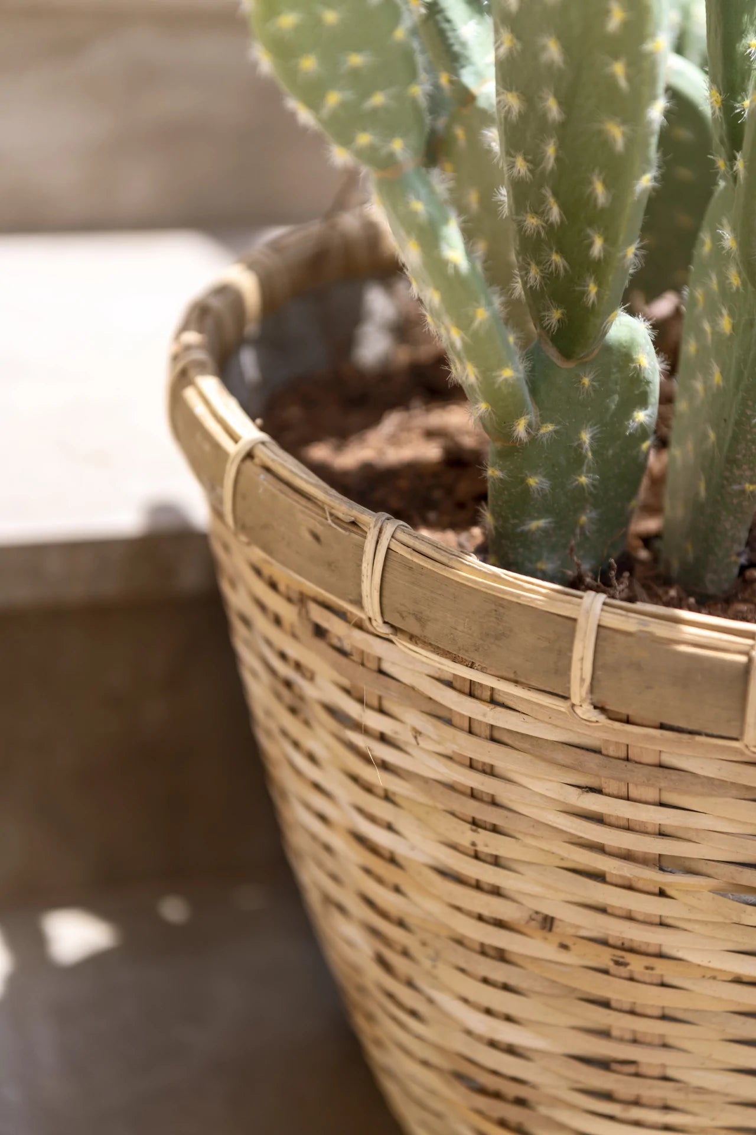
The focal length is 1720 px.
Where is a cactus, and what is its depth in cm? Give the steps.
Position in the image: (577, 456)
Endpoints: (530, 574), (634, 320)
Span in the image = √((634 − 530)² + (574 − 320)²) = 274 px
Physical span ≈ 9.0 cm
Distance from the camera = focal length × physical span / span in the image = 1720 × 9.0 / 274 = 56.5 cm
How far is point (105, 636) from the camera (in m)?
0.838
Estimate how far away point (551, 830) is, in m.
0.520
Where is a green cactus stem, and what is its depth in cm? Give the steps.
Position in the image: (458, 303)
Endpoints: (401, 174), (521, 441)
Span in the image = √((521 − 401)² + (441 − 174)²) = 293 px
Physical span ≈ 9.0 cm
Distance from the camera = focal length × physical span / span in the image = 1720 × 9.0 / 293 = 52.8 cm
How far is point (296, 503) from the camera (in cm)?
54.3
